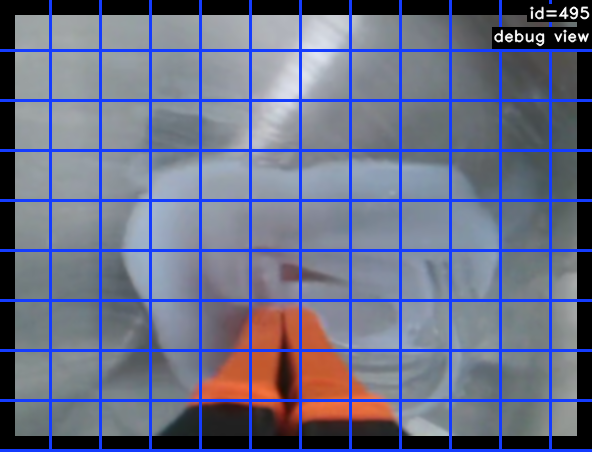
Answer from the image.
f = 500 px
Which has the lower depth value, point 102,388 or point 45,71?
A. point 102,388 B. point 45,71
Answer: B
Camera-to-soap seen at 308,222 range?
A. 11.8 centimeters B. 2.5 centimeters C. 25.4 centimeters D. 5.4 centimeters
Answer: A
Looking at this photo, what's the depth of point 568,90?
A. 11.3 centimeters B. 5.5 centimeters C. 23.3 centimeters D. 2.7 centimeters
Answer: A
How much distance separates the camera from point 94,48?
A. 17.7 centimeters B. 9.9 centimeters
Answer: B
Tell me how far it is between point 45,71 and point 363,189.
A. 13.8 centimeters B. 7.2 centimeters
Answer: B
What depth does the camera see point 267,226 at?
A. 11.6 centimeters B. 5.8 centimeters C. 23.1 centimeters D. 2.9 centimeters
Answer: A
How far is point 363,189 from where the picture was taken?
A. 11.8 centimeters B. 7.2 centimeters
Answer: A
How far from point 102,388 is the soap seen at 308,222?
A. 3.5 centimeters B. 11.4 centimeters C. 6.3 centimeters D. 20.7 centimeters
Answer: C
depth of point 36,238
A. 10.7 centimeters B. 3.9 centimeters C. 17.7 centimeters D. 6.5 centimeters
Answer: A
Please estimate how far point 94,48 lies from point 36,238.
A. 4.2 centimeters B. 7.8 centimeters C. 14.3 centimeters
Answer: A
